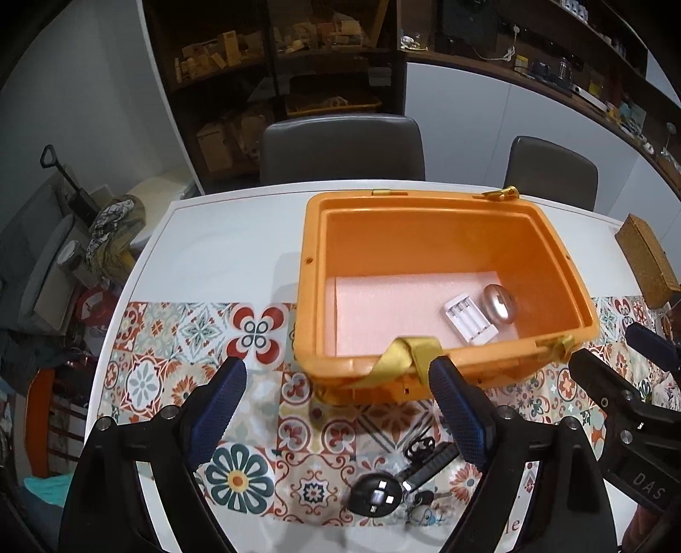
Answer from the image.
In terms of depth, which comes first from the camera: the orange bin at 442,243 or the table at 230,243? the orange bin
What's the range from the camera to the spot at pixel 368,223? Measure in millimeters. ~290 millimeters
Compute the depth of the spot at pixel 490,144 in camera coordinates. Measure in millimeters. ~767 millimeters
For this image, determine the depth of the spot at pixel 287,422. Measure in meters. ~0.277 meters
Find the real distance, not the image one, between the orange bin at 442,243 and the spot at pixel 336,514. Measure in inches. ~13.9 inches
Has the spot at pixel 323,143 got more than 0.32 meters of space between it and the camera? yes
